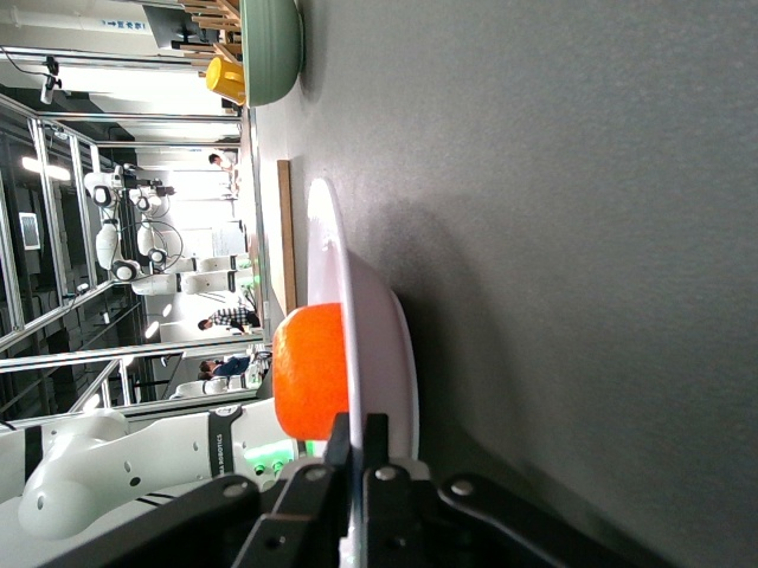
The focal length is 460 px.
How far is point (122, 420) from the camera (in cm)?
81.3
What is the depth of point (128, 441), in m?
0.663
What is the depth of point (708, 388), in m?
0.080
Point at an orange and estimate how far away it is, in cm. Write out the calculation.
Pixel: (309, 361)
Opposite edges: (306, 306), (312, 439)
Size in pixels = sqrt((312 - 306)**2 + (439 - 306)**2) = 133 px
Actual size ~ 6.2 cm
Distance = focal length * actual size / size in pixels = 460 * 6.2 / 133 = 21.4 cm
